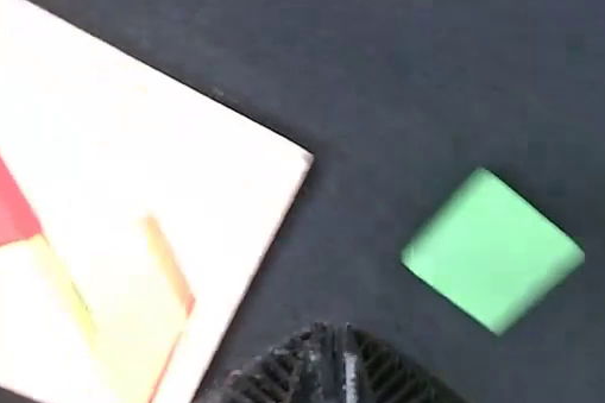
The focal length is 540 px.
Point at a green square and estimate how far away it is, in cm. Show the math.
Position in the image: (490, 253)
Edges: (452, 301), (534, 208)
Span in pixels = sqrt((534 - 452)**2 + (301 - 208)**2) = 124 px
Physical span ~ 3.7 cm
Depth = focal length * physical span / span in pixels = 540 * 3.7 / 124 = 16.1 cm
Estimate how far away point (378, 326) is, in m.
0.183
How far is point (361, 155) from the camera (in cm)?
15.8
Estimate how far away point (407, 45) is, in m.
0.145
